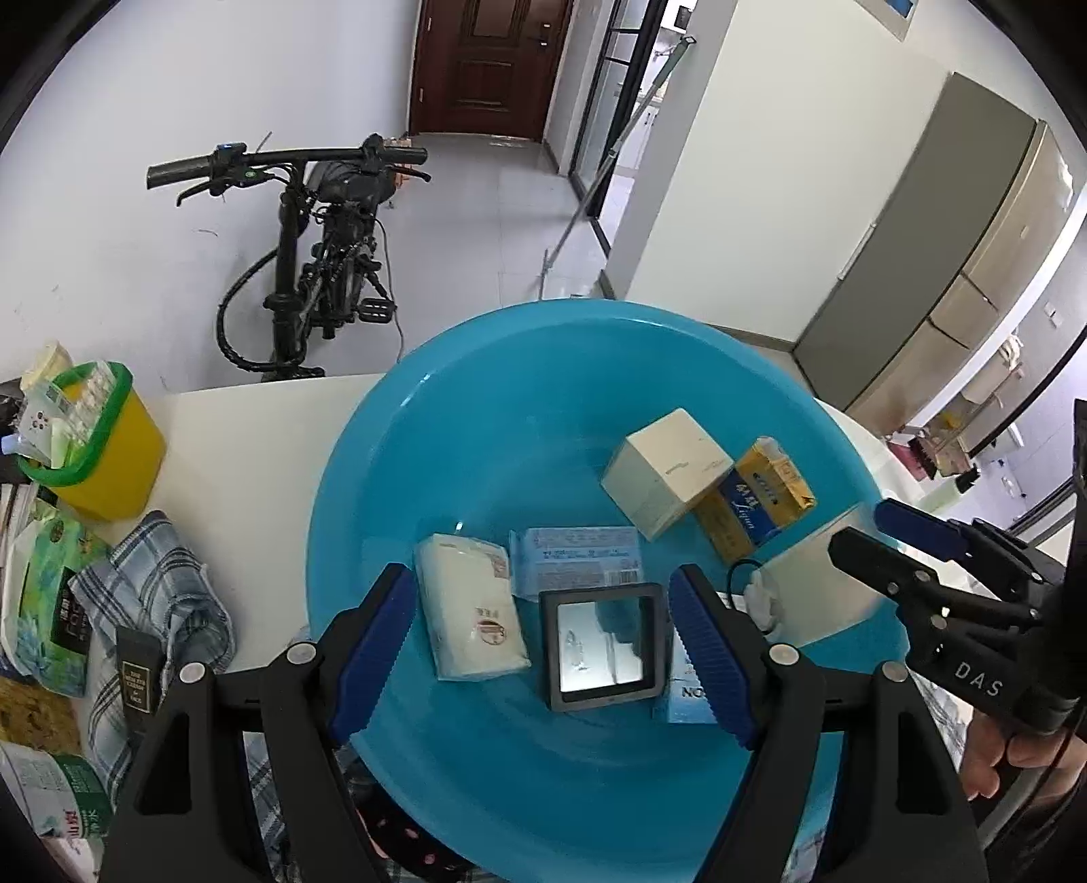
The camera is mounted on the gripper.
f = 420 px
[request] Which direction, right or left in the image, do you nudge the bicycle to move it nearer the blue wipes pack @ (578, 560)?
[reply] right
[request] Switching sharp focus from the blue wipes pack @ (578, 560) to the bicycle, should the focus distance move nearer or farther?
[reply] farther
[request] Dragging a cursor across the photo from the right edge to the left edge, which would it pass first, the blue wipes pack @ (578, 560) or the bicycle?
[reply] the blue wipes pack
